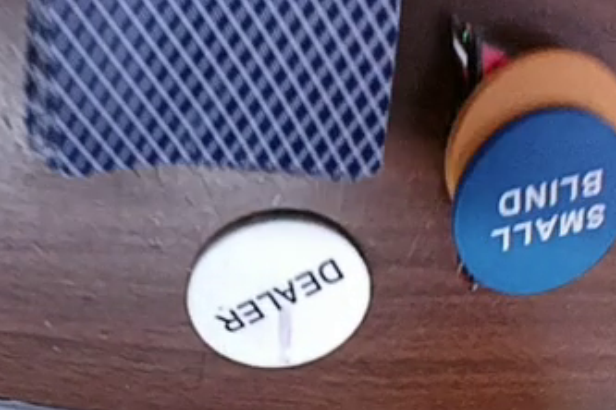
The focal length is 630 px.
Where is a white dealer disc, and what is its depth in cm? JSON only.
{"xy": [278, 296], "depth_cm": 16.0}
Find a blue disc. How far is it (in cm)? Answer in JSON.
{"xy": [544, 194], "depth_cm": 13.1}
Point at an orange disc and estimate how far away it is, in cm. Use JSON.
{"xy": [548, 78], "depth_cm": 12.3}
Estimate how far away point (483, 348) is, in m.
0.176
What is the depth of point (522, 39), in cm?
13.3
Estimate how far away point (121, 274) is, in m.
0.159
